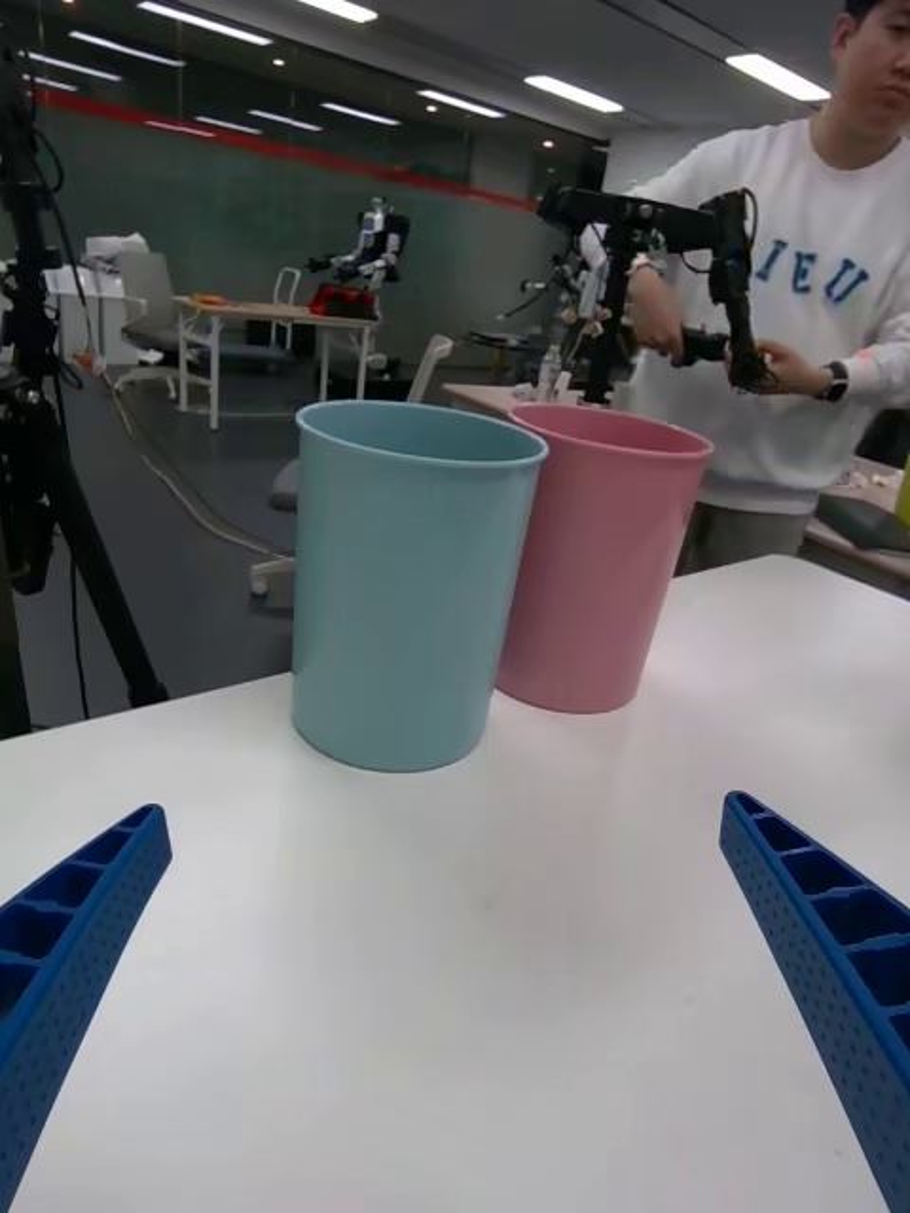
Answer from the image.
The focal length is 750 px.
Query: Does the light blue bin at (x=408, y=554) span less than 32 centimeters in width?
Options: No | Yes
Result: Yes
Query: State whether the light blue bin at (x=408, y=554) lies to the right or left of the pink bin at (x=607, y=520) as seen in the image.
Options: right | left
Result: left
